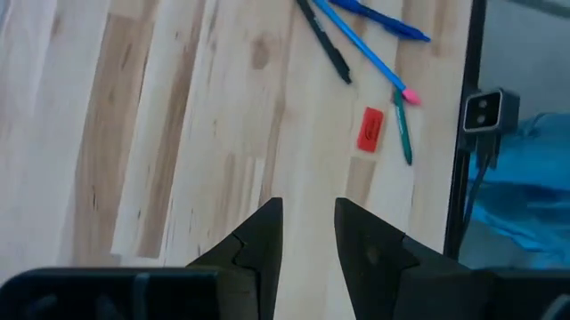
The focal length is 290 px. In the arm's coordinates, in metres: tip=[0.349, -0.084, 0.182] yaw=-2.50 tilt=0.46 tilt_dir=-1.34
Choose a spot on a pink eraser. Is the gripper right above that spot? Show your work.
Pink eraser: at (411, 96)
Spot straight below the gripper: (261, 194)
Error right in the image ≈ 0.171 m
Error up in the image ≈ 0.111 m
Image right, in the arm's axes = (cos(yaw), sin(yaw)) = (cos(-2.50), sin(-2.50)) = (-0.801, -0.598)
Image up, in the arm's axes = (-sin(yaw), cos(yaw)) = (0.598, -0.801)
Move = error right · image right + error up · image up = 0.171 · (-0.801, -0.598) + 0.111 · (0.598, -0.801) = (-0.071, -0.191) m
Target = tip + move = (0.349, -0.084) + (-0.071, -0.191) = (0.278, -0.275) m
Distance to move = √((-0.071)² + (-0.191)²) = 0.204 m
Lined up (within 0.02 m)? 0.204 ≥ 0.02, so no
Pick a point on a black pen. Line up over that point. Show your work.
Black pen: at (335, 57)
Spot straight below the gripper: (261, 194)
Error right in the image ≈ 0.080 m
Error up in the image ≈ 0.150 m
Image right, in the arm's axes = (cos(yaw), sin(yaw)) = (cos(-2.50), sin(-2.50)) = (-0.801, -0.598)
Image up, in the arm's axes = (-sin(yaw), cos(yaw)) = (0.598, -0.801)
Move = error right · image right + error up · image up = 0.080 · (-0.801, -0.598) + 0.150 · (0.598, -0.801) = (0.026, -0.168) m
Target = tip + move = (0.349, -0.084) + (0.026, -0.168) = (0.375, -0.252) m
Distance to move = √(0.026² + (-0.168)²) = 0.170 m
Lined up already (within 0.02 m)? 0.170 ≥ 0.02, so no
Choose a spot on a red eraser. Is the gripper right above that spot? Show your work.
Red eraser: at (372, 119)
Spot straight below the gripper: (261, 194)
Error right in the image ≈ 0.125 m
Error up in the image ≈ 0.082 m
Image right, in the arm's axes = (cos(yaw), sin(yaw)) = (cos(-2.50), sin(-2.50)) = (-0.801, -0.598)
Image up, in the arm's axes = (-sin(yaw), cos(yaw)) = (0.598, -0.801)
Move = error right · image right + error up · image up = 0.125 · (-0.801, -0.598) + 0.082 · (0.598, -0.801) = (-0.051, -0.140) m
Target = tip + move = (0.349, -0.084) + (-0.051, -0.140) = (0.298, -0.224) m
Distance to move = √((-0.051)² + (-0.140)²) = 0.149 m
Lined up (within 0.02 m)? 0.149 ≥ 0.02, so no
